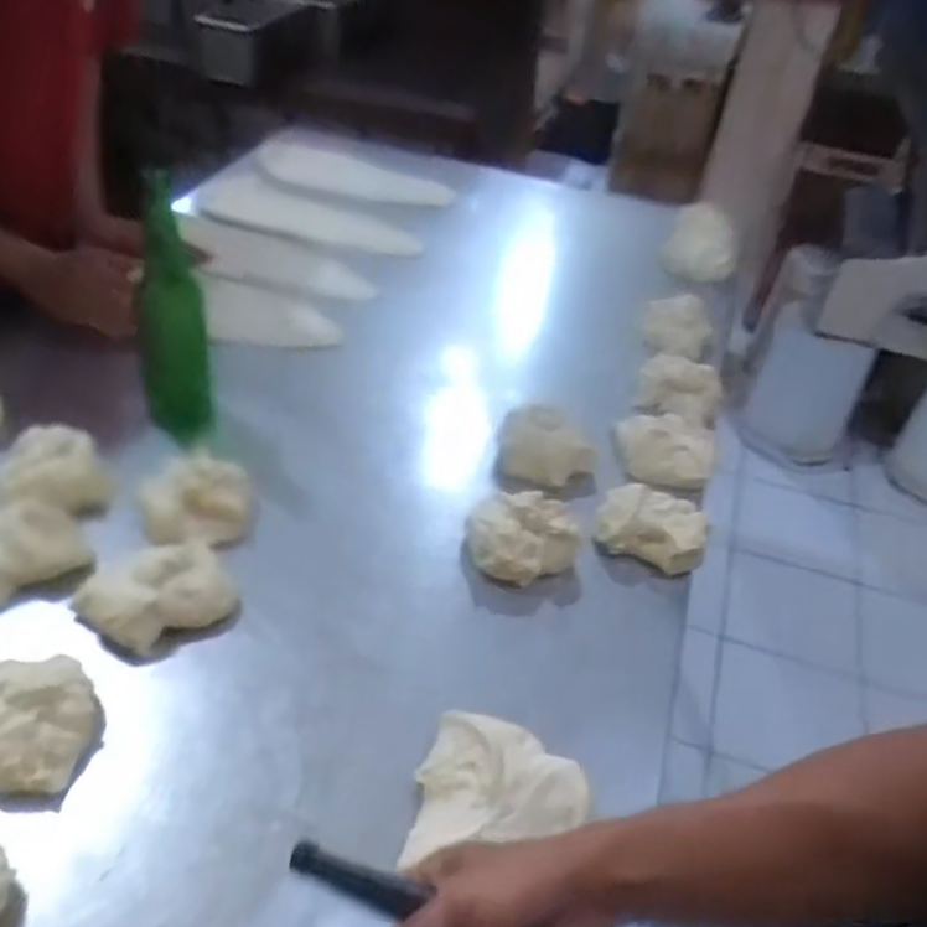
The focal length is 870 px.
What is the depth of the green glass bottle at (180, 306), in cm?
94.0
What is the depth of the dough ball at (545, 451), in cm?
95.7
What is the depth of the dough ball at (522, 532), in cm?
83.4
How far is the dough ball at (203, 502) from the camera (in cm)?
84.6
